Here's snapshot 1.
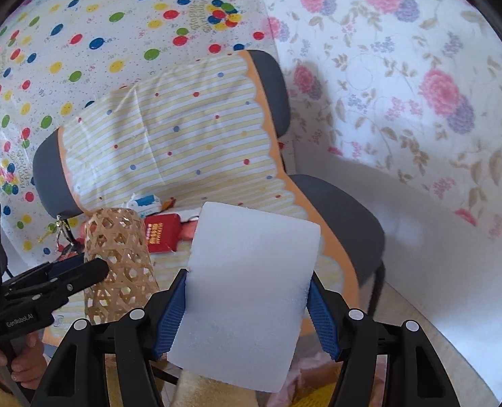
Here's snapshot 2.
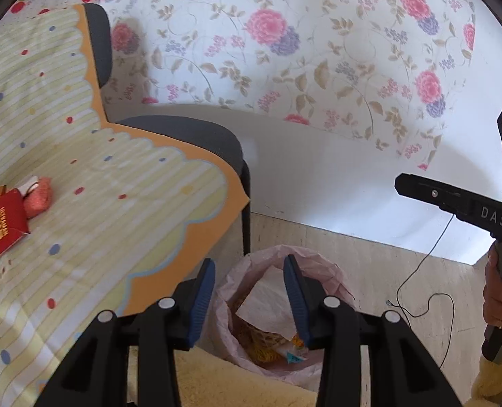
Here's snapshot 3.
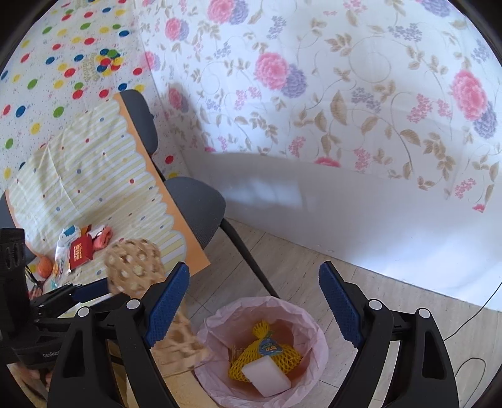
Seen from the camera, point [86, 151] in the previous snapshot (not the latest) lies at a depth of 286 mm.
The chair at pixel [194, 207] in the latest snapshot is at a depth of 377 mm.
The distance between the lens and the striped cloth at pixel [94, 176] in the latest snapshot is 435 mm.
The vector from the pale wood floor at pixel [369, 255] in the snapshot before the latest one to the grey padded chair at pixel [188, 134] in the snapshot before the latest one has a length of 827 mm.
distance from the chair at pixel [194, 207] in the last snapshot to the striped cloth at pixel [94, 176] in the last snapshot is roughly 385 mm
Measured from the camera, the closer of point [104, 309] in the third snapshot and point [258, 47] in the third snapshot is point [104, 309] in the third snapshot.
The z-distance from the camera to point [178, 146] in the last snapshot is 910 mm.
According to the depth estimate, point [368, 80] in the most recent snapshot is 284 mm from the camera.
